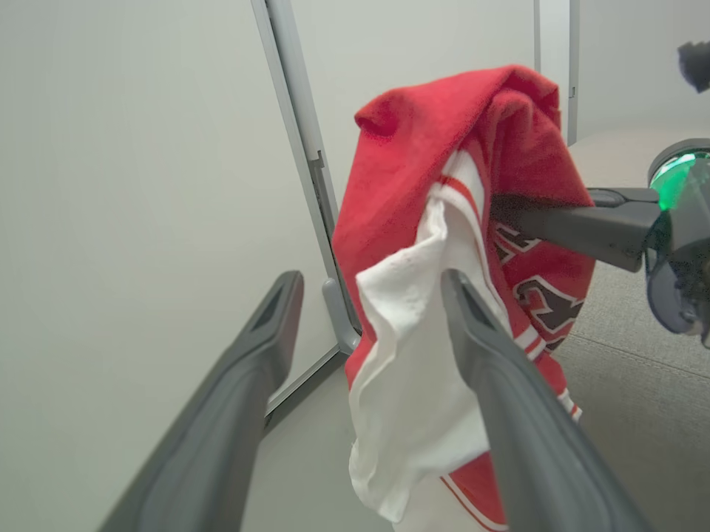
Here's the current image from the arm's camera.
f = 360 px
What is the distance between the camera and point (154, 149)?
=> 20.4 inches
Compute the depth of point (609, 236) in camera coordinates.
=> 5.6 inches
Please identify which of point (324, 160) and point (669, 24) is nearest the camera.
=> Point (324, 160)
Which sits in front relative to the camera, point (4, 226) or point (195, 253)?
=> Point (4, 226)
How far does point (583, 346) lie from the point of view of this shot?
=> 13.7 inches
